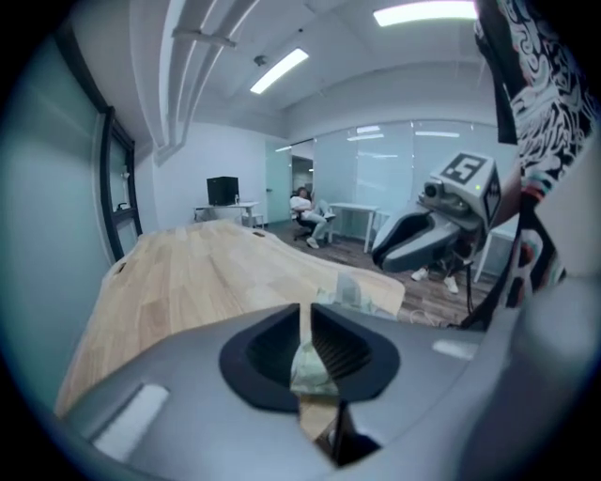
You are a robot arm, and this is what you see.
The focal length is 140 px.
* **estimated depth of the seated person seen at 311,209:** 2.85 m
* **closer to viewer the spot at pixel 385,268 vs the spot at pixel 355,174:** the spot at pixel 385,268
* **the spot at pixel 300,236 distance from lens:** 3.22 m
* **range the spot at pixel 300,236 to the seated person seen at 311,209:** 0.69 m
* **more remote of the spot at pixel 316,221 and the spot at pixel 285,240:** the spot at pixel 285,240
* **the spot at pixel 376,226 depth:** 2.21 m
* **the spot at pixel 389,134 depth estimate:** 2.23 m
